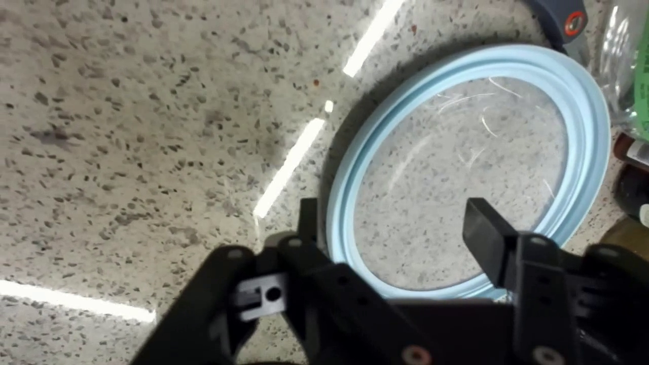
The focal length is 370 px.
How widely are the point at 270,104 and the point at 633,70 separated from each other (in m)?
0.210

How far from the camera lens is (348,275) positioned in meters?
0.097

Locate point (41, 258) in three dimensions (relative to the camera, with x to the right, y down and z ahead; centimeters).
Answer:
(-13.4, 3.5, 17.5)

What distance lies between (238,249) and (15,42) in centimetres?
11.3

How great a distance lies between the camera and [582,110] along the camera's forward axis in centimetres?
23.0

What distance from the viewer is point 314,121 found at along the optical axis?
18.4 centimetres

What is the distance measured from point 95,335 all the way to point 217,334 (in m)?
0.160

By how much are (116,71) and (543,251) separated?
16.9 centimetres

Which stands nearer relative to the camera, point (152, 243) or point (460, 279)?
point (152, 243)

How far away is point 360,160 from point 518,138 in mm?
108

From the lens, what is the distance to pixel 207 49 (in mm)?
155

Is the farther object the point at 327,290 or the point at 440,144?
the point at 440,144

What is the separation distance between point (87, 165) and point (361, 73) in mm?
130

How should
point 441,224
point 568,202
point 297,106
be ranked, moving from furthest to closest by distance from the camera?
point 568,202
point 441,224
point 297,106

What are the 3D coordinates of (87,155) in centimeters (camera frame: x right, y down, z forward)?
(-10.3, -1.2, 16.0)

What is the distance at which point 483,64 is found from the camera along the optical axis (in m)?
0.186

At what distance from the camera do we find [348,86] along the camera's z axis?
18.1 cm

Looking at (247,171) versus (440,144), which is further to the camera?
(440,144)

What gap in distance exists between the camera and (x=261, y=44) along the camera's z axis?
161 mm

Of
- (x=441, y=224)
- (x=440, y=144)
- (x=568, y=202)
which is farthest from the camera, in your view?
(x=568, y=202)

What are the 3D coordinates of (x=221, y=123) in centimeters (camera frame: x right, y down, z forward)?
(-4.8, -2.8, 17.1)

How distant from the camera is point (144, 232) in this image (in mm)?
184

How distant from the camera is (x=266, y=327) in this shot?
9.47 inches
